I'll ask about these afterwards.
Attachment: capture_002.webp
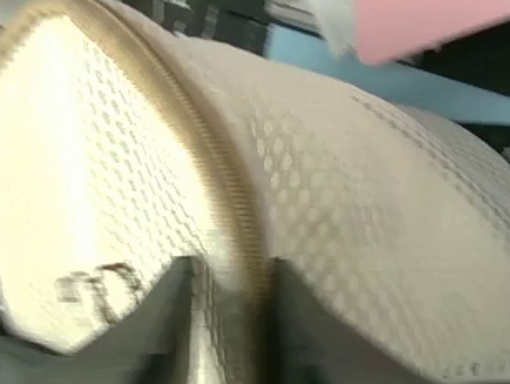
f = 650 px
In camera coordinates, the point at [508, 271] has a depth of 7.1in.
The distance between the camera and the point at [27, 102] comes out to 7.2in.
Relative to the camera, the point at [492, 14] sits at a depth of 8.6in.
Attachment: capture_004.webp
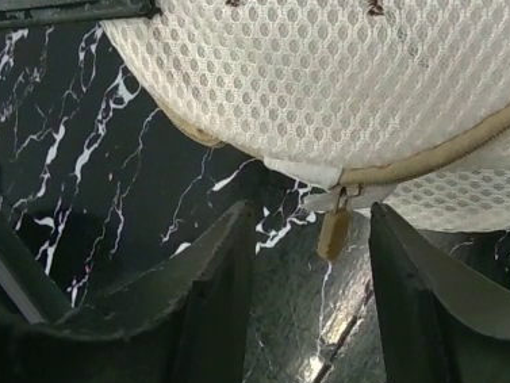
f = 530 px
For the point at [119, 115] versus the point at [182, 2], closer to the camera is the point at [182, 2].
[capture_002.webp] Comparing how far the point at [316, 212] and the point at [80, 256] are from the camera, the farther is the point at [80, 256].
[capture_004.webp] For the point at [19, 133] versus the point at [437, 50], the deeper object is the point at [19, 133].
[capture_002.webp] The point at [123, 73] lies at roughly 5.6in from the camera.
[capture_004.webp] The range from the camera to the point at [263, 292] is 10.5in.
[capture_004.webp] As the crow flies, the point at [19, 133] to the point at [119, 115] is 4.2in.
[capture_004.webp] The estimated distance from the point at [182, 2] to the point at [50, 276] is 10.5in.
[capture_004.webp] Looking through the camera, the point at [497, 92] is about 5.2in away.
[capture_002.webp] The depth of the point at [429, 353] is 6.2in.
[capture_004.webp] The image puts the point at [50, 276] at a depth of 14.4in.
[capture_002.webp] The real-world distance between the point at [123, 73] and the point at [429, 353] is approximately 3.8in.
